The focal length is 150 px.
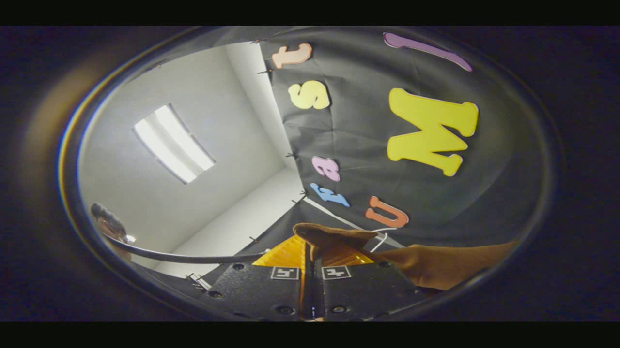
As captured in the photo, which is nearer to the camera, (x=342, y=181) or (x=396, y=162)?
(x=396, y=162)

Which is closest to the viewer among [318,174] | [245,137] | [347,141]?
[347,141]

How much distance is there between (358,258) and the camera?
0.088m

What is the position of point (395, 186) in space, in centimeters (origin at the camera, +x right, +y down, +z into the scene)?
(38.9, 0.4, 58.3)

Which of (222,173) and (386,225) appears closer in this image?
(386,225)

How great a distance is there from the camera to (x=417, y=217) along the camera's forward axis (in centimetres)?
56.5

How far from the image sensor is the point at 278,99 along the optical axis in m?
0.601

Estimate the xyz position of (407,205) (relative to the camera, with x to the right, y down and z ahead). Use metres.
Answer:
(0.472, 0.108, 0.586)

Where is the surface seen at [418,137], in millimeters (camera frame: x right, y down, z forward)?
(352, -176, 344)

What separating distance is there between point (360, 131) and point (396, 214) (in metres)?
0.517

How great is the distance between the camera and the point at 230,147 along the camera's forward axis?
1.215 metres

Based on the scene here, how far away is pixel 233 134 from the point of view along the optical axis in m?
1.159

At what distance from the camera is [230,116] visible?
1011 mm

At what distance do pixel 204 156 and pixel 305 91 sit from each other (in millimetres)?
1067

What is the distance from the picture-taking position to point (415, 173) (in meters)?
0.466

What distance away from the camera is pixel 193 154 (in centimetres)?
89.6

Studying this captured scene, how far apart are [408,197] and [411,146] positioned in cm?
29.7

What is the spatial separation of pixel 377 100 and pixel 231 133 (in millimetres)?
1259

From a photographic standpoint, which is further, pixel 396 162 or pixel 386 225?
pixel 386 225

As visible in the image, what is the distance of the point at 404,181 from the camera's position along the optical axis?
534 mm

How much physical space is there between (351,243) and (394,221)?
749mm

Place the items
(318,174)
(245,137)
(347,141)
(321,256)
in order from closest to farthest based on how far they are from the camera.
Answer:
(321,256)
(347,141)
(318,174)
(245,137)

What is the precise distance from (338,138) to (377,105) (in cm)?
26.4
